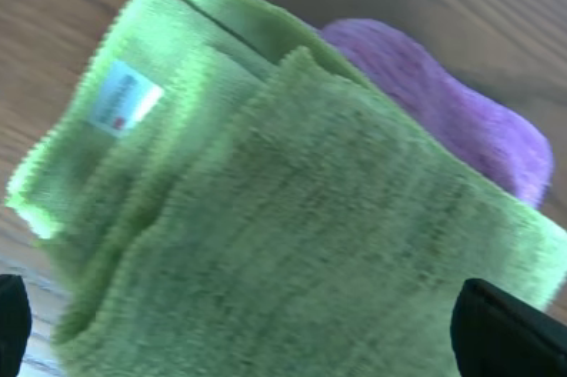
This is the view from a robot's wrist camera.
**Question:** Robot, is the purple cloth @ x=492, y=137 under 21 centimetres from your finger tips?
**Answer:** Yes

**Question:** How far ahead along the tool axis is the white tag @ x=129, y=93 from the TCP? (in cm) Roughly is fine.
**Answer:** 6

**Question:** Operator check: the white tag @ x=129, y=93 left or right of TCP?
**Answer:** left

